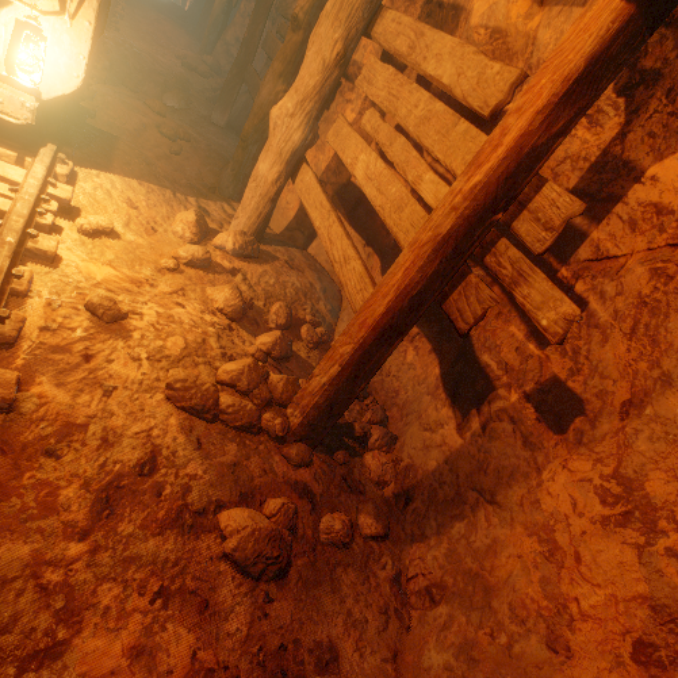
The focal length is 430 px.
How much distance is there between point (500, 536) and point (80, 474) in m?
2.02

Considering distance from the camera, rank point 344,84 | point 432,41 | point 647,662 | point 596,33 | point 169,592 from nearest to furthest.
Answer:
1. point 647,662
2. point 596,33
3. point 169,592
4. point 432,41
5. point 344,84

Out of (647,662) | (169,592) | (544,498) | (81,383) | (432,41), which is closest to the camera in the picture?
(647,662)

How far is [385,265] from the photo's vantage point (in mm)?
3894

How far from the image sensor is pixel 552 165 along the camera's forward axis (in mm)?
2498

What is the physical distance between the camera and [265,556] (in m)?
2.03

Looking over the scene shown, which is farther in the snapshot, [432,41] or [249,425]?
[432,41]

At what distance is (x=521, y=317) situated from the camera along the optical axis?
101 inches

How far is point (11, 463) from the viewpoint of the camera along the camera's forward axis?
6.24 ft

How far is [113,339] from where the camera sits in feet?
8.43

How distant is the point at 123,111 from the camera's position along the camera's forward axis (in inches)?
207

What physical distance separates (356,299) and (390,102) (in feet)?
4.83

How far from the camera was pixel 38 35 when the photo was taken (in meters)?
2.82

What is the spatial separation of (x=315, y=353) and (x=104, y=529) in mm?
2338

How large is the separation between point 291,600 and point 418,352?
202 centimetres

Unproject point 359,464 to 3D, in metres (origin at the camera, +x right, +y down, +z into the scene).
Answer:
(0.14, 0.91, 3.05)

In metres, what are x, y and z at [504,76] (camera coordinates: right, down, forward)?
(0.84, -1.33, 2.28)

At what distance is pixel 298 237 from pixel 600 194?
11.0 feet

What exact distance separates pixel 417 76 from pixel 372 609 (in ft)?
13.5

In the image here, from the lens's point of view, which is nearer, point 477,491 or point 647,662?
point 647,662

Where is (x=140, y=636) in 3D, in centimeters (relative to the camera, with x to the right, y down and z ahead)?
(-78, 117, 163)

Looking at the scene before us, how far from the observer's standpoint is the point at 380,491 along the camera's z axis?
2.94m

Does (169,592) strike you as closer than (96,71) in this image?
Yes
